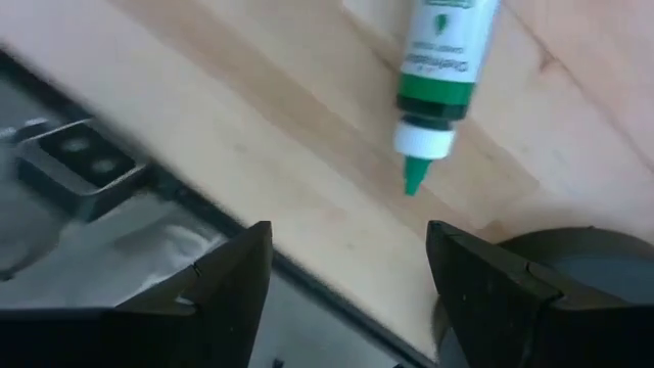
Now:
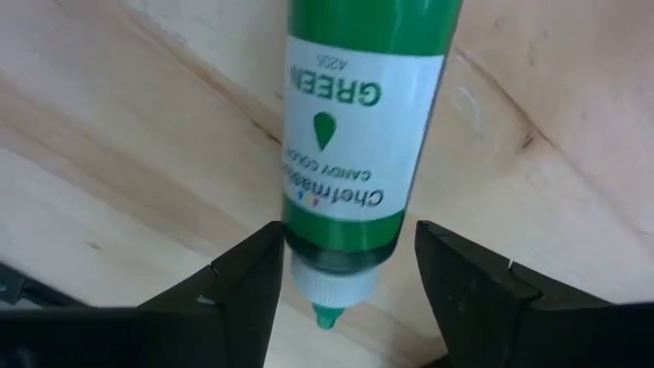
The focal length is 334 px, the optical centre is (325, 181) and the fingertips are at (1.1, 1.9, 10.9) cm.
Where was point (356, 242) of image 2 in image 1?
[449, 97]
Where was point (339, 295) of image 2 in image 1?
[430, 146]
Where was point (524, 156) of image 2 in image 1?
[543, 74]
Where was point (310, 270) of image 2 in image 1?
[410, 127]
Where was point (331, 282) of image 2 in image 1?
[425, 134]
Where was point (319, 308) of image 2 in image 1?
[412, 161]
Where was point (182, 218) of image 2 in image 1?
[306, 122]
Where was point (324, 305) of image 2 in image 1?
[417, 155]
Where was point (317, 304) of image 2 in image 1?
[410, 155]
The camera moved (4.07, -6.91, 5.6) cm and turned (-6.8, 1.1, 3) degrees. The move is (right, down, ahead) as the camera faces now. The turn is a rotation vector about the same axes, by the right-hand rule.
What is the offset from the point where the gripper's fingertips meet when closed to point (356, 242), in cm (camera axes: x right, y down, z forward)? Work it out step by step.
In image 1: (449, 97)
Lens distortion: small
Corrected for the turn = (449, 97) rotated by (6.8, -1.1, -3) degrees = (441, 48)
Parallax in y = 48 - 242 = -194 px
Pixels from centre = 48 - 181 = -133 px
Depth = (focal length * move down - pixels from centre * move ahead) / parallax = (334 * (-6.91) - (-133) * 5.6) / (-194) = (-2307.94 - (-744.8)) / (-194) = -1563.14 / (-194) = 8.1 cm
Right of the camera = (x - centre x) * depth / focal length = (356 - 325) * 8.1 / 334 = 0.8 cm
Down from the camera = (y - centre y) * depth / focal length = (242 - 181) * 8.1 / 334 = 1.5 cm
From the fingertips = (right, down, depth) - fingertips = (0.8, 1.5, 8.1) - (1.1, 1.9, 10.9) = (-0.3, -0.4, -2.8) cm
Is that point where the fingertips would close? maybe
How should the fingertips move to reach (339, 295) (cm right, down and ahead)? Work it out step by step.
In image 1: (430, 146)
Lens distortion: small
Corrected for the turn = (430, 146) rotated by (6.8, -1.1, -3) degrees = (422, 100)
Parallax in y = 100 - 295 = -195 px
Pixels from centre = 100 - 181 = -81 px
Depth = (focal length * move down - pixels from centre * move ahead) / parallax = (334 * (-6.91) - (-81) * 5.6) / (-195) = (-2307.94 - (-453.6)) / (-195) = -1854.34 / (-195) = 9.5 cm
Right of the camera = (x - centre x) * depth / focal length = (339 - 325) * 9.5 / 334 = 0.4 cm
Down from the camera = (y - centre y) * depth / focal length = (295 - 181) * 9.5 / 334 = 3.2 cm
From the fingertips = (right, down, depth) - fingertips = (0.4, 3.2, 9.5) - (1.1, 1.9, 10.9) = (-0.7, 1.3, -1.4) cm
Is that point where the fingertips would close? yes
